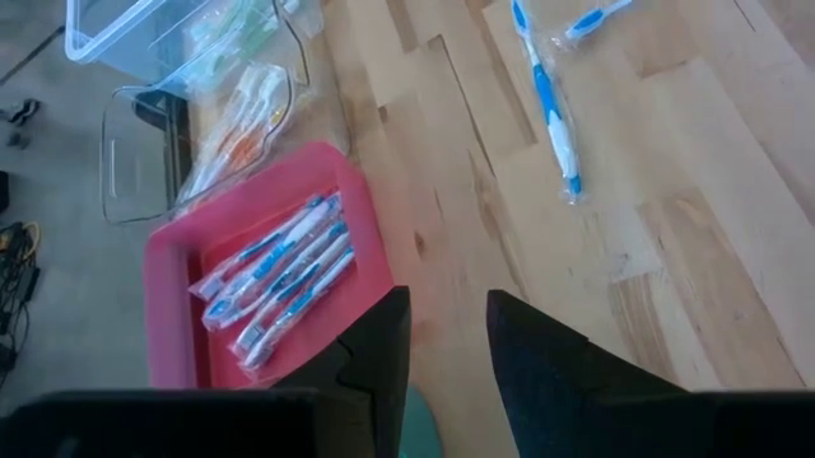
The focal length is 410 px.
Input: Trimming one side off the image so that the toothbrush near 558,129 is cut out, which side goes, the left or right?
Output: right
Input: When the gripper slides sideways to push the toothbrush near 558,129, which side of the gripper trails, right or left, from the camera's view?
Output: left
